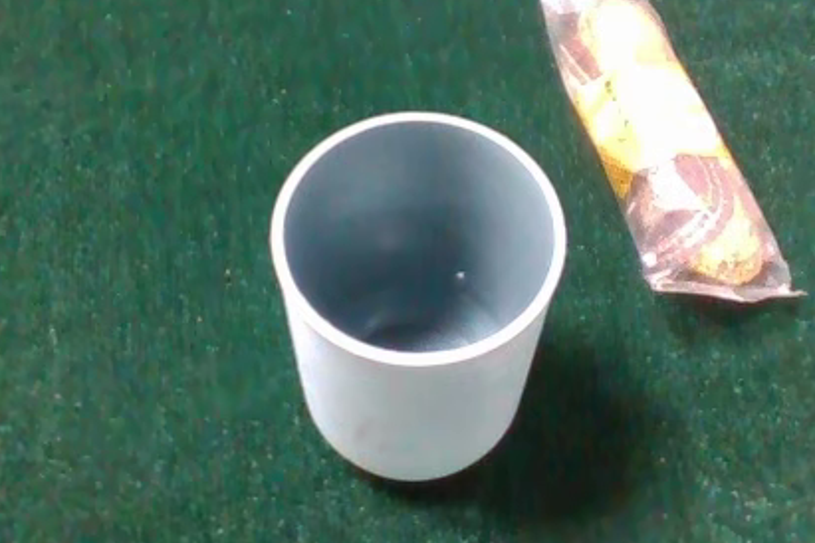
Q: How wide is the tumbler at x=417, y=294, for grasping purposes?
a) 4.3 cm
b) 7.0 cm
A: b
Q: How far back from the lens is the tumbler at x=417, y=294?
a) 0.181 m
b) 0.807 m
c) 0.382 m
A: c
